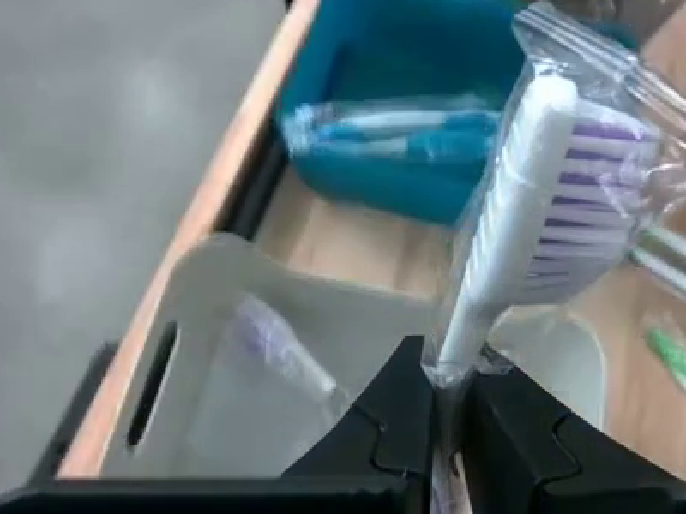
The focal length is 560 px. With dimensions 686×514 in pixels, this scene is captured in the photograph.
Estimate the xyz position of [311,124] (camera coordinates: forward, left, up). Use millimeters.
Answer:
(298, 16, 70)

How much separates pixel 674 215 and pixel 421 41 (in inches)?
8.01

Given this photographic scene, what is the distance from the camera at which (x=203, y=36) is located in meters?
1.44

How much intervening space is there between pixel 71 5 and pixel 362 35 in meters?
1.39

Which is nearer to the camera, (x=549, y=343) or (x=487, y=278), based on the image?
(x=487, y=278)

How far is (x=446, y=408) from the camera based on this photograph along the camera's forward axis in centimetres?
8.8

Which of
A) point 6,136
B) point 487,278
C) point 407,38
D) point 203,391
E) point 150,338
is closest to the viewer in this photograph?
point 487,278

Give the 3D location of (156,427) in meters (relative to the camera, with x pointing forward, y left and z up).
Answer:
(0.265, 0.086, -0.080)

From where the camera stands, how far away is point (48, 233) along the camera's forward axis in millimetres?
1253

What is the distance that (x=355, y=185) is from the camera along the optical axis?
12.87 inches

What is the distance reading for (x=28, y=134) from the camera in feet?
4.42

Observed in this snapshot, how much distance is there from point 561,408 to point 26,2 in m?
1.76

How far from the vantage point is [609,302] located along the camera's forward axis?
327mm

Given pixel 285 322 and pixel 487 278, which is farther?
pixel 285 322

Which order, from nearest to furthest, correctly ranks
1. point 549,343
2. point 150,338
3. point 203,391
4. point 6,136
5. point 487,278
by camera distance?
point 487,278
point 150,338
point 549,343
point 203,391
point 6,136

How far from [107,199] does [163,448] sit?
3.659ft

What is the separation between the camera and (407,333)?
0.32 meters

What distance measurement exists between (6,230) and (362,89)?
114.2cm

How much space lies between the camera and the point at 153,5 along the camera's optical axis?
1.48 meters

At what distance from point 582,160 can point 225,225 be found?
284mm

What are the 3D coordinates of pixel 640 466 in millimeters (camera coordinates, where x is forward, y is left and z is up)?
(59, -33, -24)

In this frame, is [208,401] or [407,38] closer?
[208,401]

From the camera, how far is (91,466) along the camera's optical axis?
28.2cm
